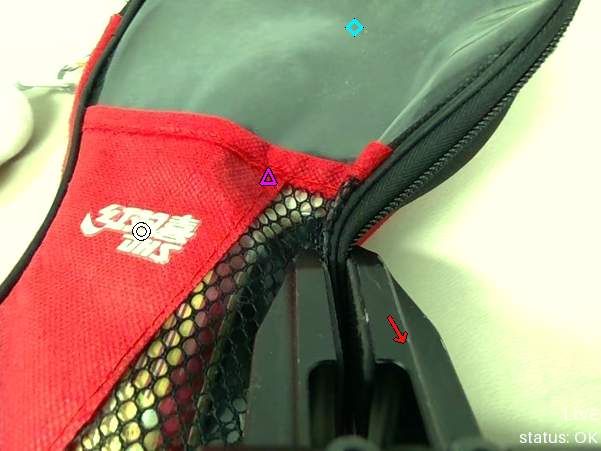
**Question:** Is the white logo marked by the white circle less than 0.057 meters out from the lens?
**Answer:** Nope.

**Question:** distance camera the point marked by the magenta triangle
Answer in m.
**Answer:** About 0.106 meters.

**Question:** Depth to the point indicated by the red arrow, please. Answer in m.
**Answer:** About 0.062 meters.

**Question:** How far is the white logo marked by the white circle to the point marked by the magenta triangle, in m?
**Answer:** About 0.038 meters.

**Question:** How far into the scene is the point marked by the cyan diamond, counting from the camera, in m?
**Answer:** About 0.129 meters.

